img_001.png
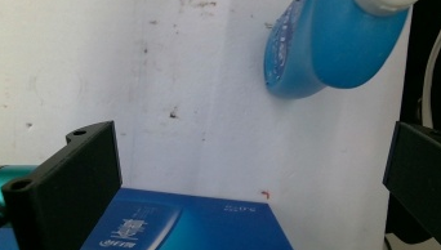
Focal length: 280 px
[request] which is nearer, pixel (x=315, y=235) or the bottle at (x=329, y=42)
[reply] The bottle at (x=329, y=42).
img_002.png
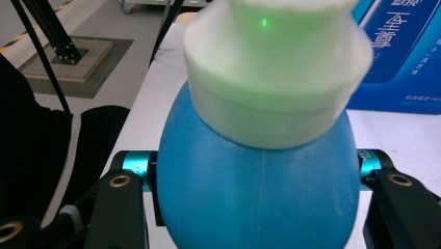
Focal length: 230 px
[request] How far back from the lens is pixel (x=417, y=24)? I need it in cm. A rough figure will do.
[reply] 19 cm.
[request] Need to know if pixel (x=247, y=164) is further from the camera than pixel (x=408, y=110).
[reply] Nope.
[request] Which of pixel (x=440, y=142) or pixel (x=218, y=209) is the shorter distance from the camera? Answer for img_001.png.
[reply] Pixel (x=440, y=142).
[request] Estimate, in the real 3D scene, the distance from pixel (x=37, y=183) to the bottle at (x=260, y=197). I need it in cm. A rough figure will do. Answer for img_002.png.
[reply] 33 cm.
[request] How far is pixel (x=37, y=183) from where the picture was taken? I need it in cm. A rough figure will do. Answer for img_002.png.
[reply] 28 cm.
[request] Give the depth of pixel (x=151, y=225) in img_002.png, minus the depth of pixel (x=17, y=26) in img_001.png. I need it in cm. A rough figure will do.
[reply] -10 cm.
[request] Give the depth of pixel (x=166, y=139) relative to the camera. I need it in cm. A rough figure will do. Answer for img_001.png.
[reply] 31 cm.
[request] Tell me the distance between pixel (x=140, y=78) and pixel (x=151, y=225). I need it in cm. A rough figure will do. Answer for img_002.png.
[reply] 129 cm.
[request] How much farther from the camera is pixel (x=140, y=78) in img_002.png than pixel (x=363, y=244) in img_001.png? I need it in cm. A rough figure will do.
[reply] 104 cm.
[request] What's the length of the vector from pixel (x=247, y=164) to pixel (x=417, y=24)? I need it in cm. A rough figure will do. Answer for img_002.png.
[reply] 23 cm.
